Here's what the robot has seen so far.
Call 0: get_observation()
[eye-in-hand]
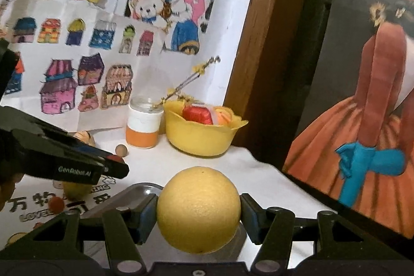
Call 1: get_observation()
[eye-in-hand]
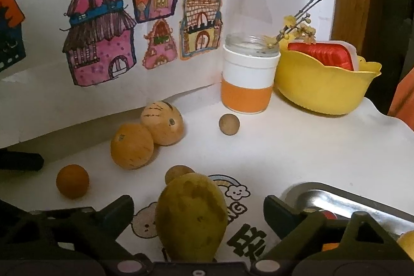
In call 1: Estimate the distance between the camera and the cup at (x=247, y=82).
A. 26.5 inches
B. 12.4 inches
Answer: B.
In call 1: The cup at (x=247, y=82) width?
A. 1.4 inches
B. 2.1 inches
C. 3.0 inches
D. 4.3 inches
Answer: C.
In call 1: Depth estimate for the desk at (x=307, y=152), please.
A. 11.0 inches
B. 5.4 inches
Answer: A.
